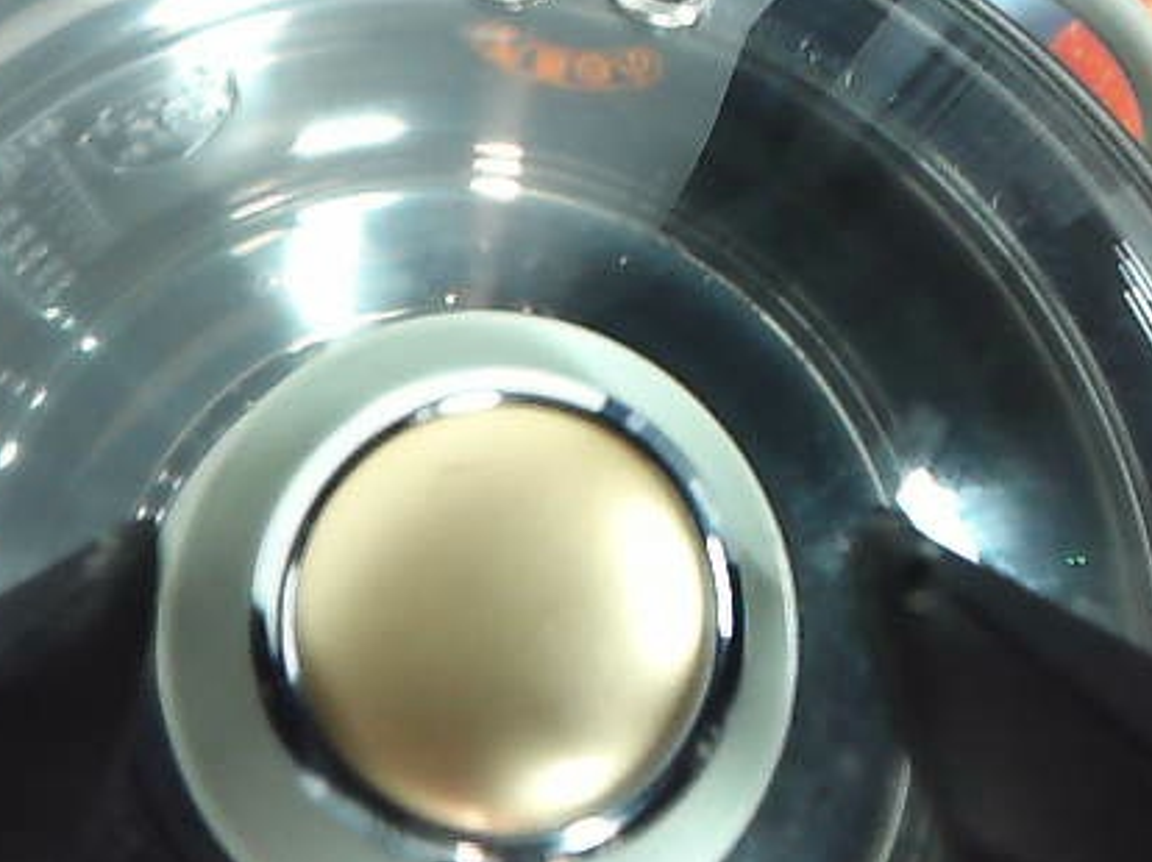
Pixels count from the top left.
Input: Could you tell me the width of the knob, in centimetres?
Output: About 3.9 centimeters.
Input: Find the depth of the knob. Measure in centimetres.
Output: About 11.6 centimeters.
